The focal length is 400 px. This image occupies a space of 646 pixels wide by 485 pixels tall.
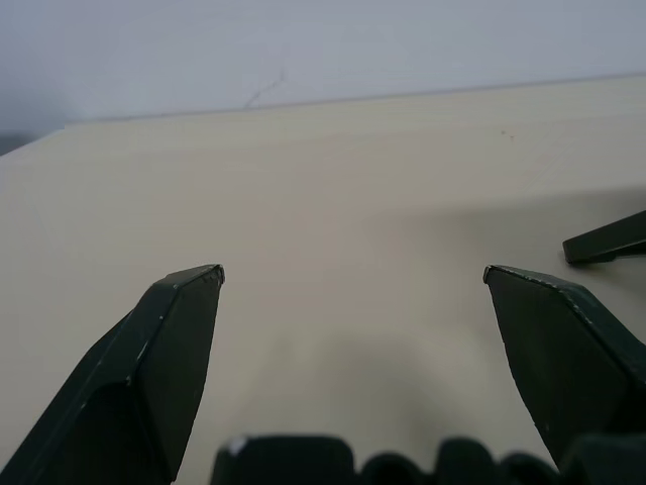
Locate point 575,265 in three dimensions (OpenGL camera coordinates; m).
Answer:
(0.125, -0.010, -0.194)

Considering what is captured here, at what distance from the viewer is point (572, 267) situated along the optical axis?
19.4cm

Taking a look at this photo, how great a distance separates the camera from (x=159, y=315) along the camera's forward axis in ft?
0.222

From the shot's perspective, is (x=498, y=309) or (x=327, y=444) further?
(x=498, y=309)

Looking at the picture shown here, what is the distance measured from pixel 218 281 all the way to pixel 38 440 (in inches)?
2.01

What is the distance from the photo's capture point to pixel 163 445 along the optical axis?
0.215ft

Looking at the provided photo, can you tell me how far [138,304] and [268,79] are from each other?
49.7cm

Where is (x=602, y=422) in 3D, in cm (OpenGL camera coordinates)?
(4.4, -2.8, -6.2)

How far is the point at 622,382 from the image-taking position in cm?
5.9

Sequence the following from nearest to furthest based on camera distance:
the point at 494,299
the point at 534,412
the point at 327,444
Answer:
the point at 327,444
the point at 534,412
the point at 494,299

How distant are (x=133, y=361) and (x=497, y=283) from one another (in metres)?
0.082

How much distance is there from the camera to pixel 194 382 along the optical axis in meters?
0.079

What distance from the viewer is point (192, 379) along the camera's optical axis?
0.078 m

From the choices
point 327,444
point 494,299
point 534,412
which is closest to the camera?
point 327,444

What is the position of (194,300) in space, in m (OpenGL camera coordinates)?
(-0.026, -0.011, -0.081)

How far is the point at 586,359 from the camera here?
0.065 meters

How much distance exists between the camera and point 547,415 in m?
0.075

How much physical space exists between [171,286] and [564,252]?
0.198 metres

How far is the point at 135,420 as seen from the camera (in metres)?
0.061

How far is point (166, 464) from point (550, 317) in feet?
0.243

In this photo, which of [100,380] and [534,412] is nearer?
[100,380]

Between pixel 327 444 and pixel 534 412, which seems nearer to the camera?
pixel 327 444
